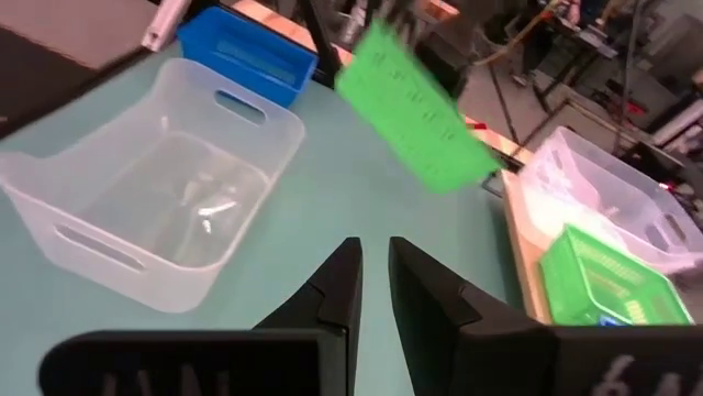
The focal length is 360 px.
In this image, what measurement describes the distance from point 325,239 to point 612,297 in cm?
36.2

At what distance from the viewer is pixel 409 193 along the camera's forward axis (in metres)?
0.481

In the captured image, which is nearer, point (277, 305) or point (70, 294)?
point (70, 294)

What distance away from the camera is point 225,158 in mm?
378

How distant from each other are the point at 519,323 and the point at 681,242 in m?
0.539

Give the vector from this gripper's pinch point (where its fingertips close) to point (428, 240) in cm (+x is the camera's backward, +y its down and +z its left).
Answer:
(-32.6, 3.3, -8.2)

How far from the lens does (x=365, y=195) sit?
1.435 ft

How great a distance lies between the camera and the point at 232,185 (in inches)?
14.11

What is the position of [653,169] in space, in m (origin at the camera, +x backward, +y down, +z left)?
(-2.715, -0.209, -2.296)

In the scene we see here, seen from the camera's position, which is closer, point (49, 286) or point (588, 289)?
point (49, 286)

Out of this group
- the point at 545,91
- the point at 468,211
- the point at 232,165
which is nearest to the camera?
the point at 232,165

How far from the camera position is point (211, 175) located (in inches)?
13.99

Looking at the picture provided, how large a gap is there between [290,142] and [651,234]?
489 millimetres

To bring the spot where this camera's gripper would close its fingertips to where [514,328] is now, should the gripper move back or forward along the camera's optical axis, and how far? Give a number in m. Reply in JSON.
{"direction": "back", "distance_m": 0.050}

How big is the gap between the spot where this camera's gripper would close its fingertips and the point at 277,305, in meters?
0.214

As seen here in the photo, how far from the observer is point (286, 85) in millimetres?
413

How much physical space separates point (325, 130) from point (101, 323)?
13.22 inches

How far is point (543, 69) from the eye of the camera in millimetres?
3678

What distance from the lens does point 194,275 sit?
210 mm

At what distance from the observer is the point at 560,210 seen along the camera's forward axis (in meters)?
0.419

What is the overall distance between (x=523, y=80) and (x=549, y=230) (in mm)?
3947

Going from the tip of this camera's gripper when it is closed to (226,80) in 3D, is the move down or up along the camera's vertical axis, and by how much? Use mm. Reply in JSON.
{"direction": "up", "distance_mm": 126}

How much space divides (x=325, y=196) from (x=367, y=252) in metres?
0.079

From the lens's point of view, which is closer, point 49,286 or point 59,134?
point 49,286

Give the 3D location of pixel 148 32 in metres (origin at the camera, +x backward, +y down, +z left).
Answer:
(-0.430, -0.199, 0.247)

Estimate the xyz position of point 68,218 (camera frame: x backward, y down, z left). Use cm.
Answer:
(-19.7, 1.2, 15.8)

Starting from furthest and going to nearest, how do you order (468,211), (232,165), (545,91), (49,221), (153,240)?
(545,91) → (468,211) → (232,165) → (153,240) → (49,221)
